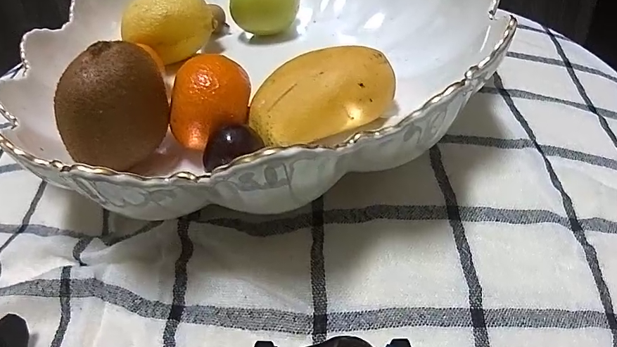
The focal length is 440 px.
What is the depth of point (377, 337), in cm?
15.8
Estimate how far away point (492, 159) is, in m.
0.210
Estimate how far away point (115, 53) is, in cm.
16.1
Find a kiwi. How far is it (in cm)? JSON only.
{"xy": [112, 103], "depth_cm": 16.3}
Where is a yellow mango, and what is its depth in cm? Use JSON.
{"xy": [321, 94], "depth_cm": 18.8}
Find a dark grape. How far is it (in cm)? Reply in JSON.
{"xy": [230, 146], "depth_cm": 17.8}
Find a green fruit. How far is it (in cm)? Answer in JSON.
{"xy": [264, 1], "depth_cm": 25.2}
